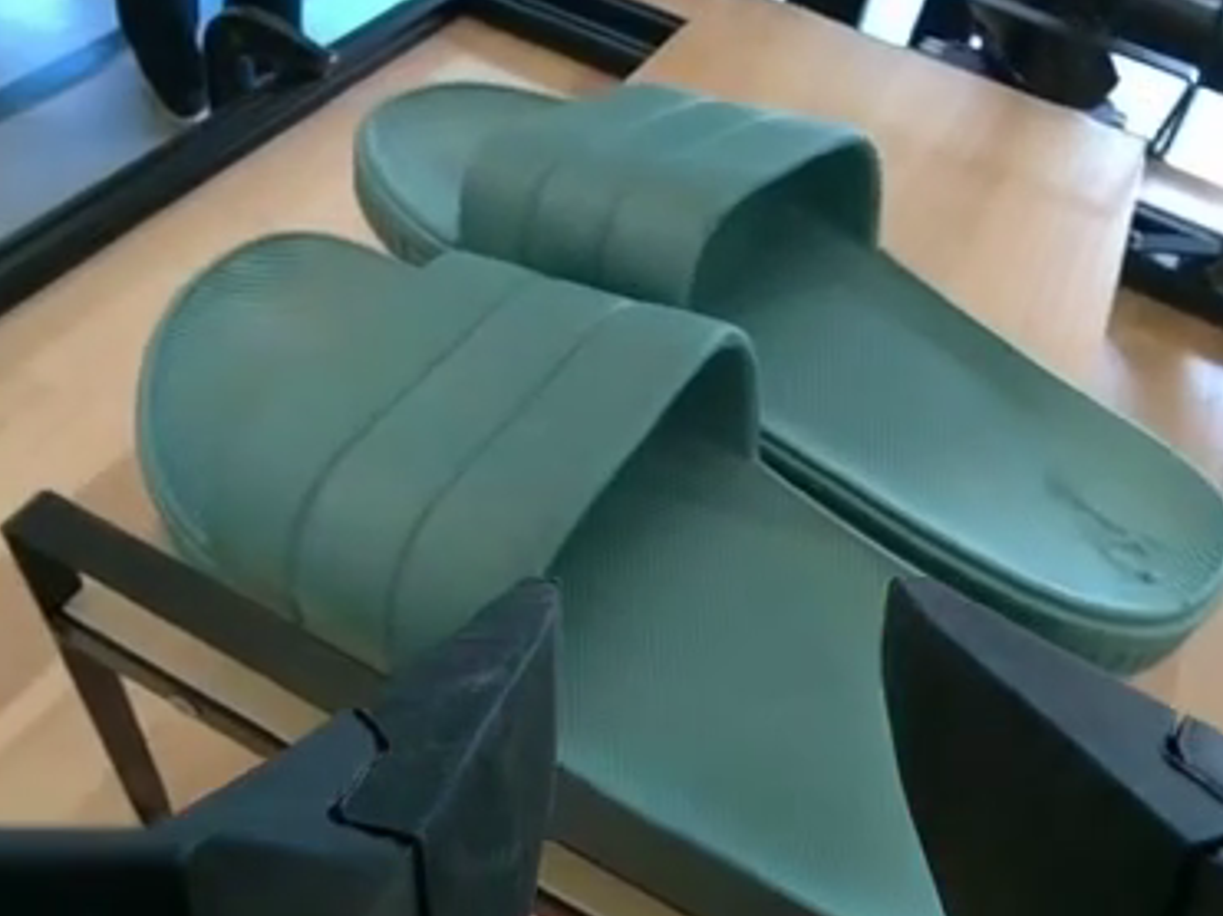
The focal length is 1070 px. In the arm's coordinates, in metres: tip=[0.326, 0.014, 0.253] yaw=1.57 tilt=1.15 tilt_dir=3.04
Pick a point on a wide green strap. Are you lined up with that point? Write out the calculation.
Wide green strap: at (624, 189)
Spot straight below the gripper: below the image
Gap right in the image ≈ 0.008 m
Gap up in the image ≈ 0.173 m
Image right, in the arm's axes = (cos(yaw), sin(yaw)) = (cos(1.57), sin(1.57)) = (0.001, 1.000)
Image up, in the arm's axes = (-sin(yaw), cos(yaw)) = (-1.000, 0.001)
Move = gap right × image right + gap up × image up = 0.008 × (0.001, 1.000) + 0.173 × (-1.000, 0.001) = (-0.173, 0.008) m
New position = tip + move = (0.326, 0.014) + (-0.173, 0.008) = (0.153, 0.022) m
Length of the move = √((-0.173)² + 0.008²) = 0.173 m
Lined up (within 0.02 m)? 0.173 ≥ 0.02, so no
